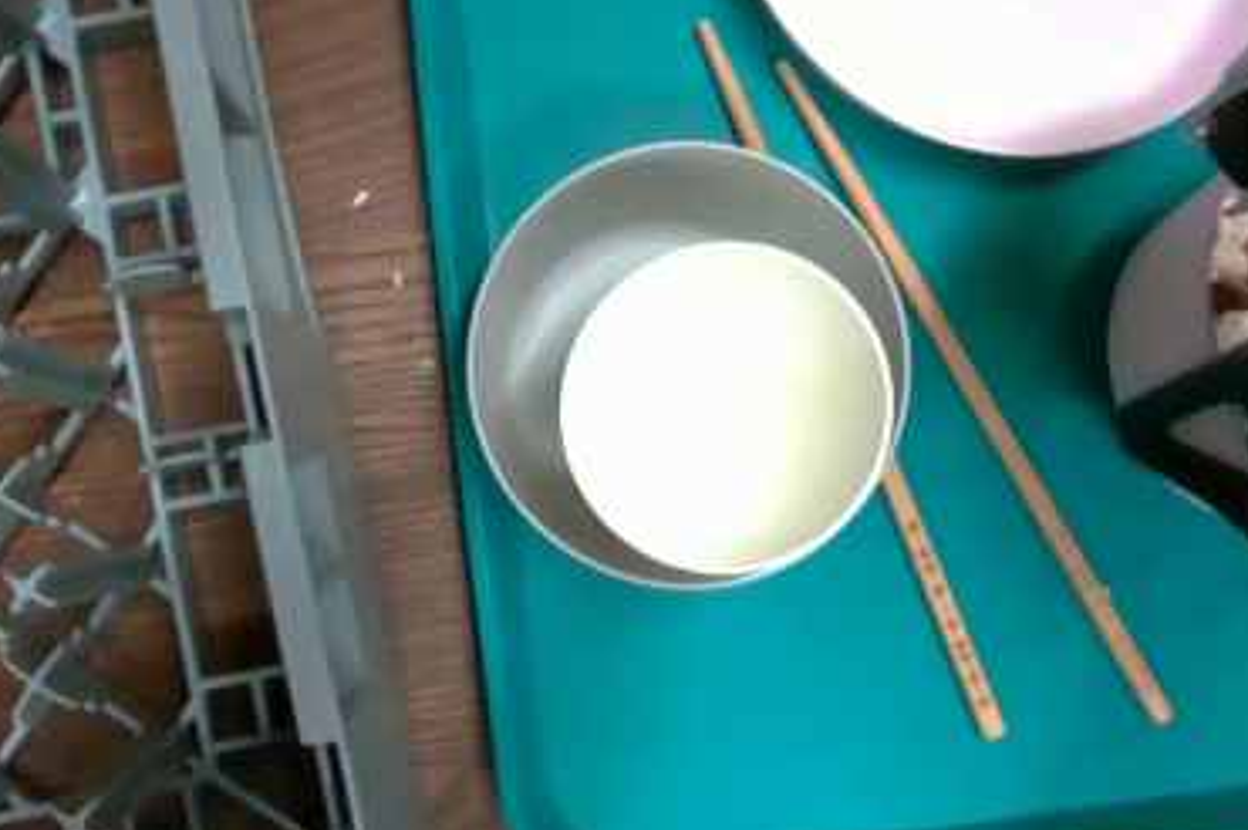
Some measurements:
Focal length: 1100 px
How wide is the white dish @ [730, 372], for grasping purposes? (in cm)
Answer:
approx. 7.7 centimetres
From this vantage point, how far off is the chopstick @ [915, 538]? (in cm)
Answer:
approx. 34.1 centimetres
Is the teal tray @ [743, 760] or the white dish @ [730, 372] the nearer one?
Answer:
the white dish
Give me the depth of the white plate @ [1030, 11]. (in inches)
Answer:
approx. 13.5 inches
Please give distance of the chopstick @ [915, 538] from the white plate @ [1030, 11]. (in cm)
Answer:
approx. 17.0 centimetres
